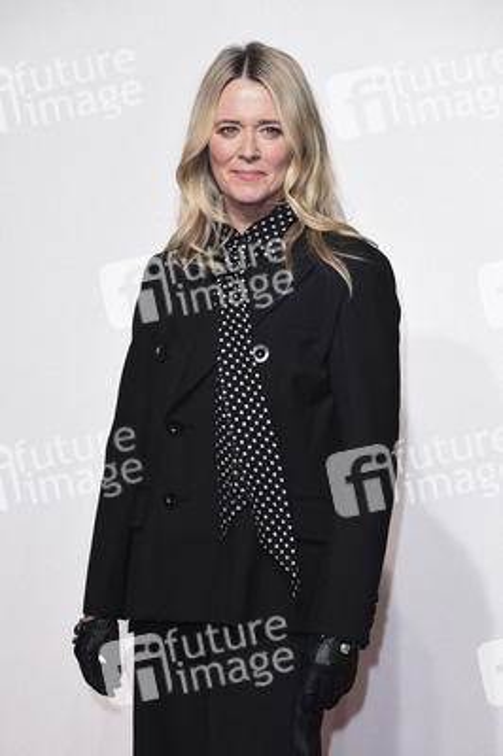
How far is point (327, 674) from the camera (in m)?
4.376
